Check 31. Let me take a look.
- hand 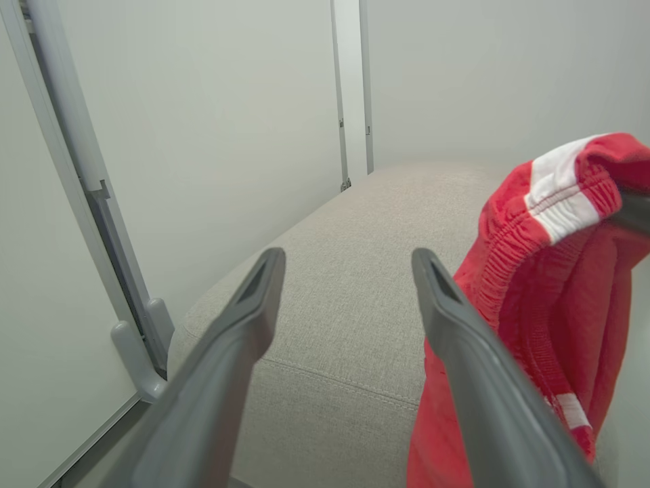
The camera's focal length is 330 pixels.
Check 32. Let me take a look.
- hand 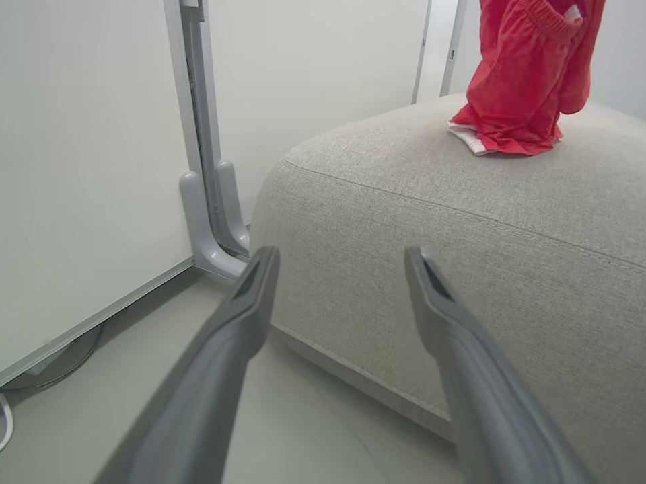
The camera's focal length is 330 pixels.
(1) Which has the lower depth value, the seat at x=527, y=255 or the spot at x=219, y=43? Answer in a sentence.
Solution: I'd say the seat at x=527, y=255.
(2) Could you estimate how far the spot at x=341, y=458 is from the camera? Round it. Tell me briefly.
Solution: Somewhere near 42 cm.
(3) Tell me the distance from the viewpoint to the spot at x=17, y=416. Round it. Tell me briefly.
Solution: Somewhere near 46 cm.
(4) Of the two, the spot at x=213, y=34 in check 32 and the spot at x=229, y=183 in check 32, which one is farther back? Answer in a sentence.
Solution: It's the spot at x=229, y=183 in check 32.
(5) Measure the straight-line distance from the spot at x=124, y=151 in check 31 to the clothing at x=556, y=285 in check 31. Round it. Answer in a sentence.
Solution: The distance is about 70 cm.
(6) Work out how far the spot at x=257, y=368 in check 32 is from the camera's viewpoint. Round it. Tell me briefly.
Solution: About 53 cm from the camera.
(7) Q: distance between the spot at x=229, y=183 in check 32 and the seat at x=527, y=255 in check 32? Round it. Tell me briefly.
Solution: Around 55 cm, point to point.
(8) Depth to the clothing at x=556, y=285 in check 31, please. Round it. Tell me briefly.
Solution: About 17 cm.
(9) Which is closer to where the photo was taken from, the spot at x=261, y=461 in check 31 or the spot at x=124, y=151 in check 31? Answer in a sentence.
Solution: The spot at x=261, y=461 in check 31 is closest.
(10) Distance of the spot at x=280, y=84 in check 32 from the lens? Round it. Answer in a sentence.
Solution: The spot at x=280, y=84 in check 32 sits about 68 cm away.
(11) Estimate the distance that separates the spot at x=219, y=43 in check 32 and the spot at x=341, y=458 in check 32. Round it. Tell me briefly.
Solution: Estimated: 64 cm.
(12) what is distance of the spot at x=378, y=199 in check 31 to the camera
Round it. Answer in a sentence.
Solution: The spot at x=378, y=199 in check 31 sits about 76 cm away.
